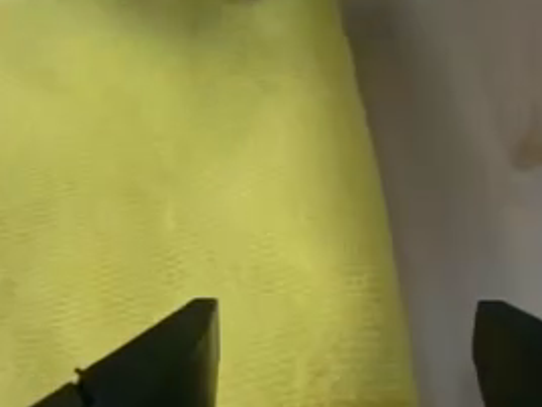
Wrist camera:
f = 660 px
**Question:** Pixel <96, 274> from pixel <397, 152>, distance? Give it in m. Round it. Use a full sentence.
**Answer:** Pixel <96, 274> and pixel <397, 152> are 0.08 m apart.

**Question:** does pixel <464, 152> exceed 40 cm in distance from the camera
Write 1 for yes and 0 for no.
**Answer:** 0

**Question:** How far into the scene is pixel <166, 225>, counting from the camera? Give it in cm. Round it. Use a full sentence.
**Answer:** From the lens, pixel <166, 225> is about 15 cm away.

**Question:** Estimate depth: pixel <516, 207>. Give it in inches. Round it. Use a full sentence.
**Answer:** Pixel <516, 207> is at a depth of 6 in.

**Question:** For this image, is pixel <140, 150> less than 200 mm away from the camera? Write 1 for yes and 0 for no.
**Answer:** 1

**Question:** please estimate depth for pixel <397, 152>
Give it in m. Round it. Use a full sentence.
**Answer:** Along the camera's viewing axis, pixel <397, 152> is 0.16 m out.

